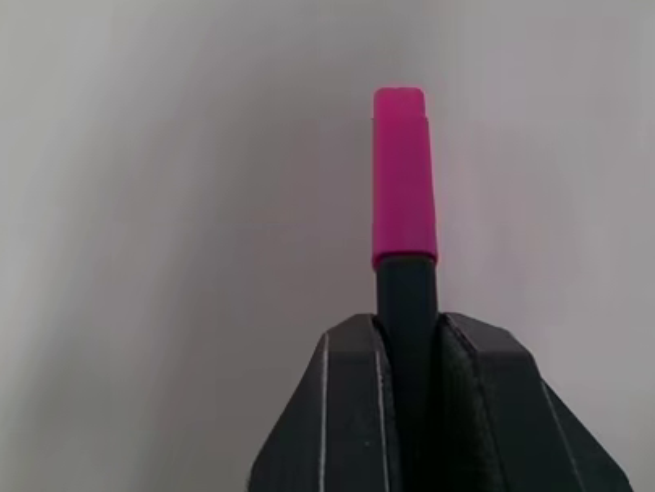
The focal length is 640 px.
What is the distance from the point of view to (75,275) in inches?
5.43

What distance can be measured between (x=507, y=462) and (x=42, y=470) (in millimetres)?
100

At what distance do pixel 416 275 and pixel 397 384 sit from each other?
0.018 metres

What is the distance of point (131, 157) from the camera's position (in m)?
0.148

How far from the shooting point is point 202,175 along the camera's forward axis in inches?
5.73

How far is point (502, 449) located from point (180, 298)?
0.089 m

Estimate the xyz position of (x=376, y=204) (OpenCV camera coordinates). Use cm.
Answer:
(0.8, -0.6, 10.4)

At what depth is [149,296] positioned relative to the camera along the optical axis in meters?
0.136

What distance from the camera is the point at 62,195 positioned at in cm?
14.6

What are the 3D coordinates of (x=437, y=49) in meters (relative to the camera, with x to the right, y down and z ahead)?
(0.026, -0.046, 0.156)

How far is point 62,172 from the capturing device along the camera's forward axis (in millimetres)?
148

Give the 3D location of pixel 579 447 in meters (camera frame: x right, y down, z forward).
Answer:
(0.025, 0.020, 0.062)

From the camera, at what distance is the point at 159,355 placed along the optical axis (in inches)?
5.15

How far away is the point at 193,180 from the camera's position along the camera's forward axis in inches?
5.73

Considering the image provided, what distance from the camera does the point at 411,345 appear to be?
8.7 cm
